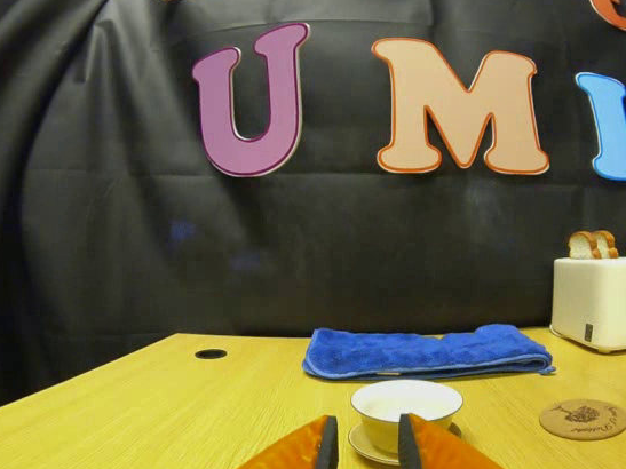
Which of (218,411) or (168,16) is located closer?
(218,411)

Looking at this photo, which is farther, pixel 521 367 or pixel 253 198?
pixel 253 198

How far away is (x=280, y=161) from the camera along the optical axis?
2.016 feet

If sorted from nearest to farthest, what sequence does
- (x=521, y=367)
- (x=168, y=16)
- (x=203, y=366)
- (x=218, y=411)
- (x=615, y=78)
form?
(x=218, y=411), (x=521, y=367), (x=203, y=366), (x=615, y=78), (x=168, y=16)

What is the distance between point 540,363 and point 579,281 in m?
0.197

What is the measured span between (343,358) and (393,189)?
0.352 metres

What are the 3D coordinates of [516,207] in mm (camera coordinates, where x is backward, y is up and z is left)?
(-598, 63, -372)

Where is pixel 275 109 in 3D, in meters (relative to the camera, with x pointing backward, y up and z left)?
(-0.583, 0.239, 0.069)

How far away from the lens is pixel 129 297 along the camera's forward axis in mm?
671

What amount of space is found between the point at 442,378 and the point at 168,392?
33.6cm

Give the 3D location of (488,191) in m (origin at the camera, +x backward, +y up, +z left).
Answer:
(-0.608, 0.094, -0.315)

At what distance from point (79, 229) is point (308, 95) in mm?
534

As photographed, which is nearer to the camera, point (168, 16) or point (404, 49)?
point (404, 49)

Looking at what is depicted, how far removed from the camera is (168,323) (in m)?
0.694

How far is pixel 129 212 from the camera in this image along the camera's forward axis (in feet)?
2.246

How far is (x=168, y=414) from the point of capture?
315 millimetres

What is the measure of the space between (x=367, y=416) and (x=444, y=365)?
20.9 centimetres

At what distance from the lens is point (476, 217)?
2.003 feet

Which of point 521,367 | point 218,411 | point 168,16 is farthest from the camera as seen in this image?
point 168,16

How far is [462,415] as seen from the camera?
0.957 ft

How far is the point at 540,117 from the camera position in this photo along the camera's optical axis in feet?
1.950

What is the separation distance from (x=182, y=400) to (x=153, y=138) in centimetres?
57.8

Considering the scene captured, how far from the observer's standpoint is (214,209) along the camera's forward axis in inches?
27.07
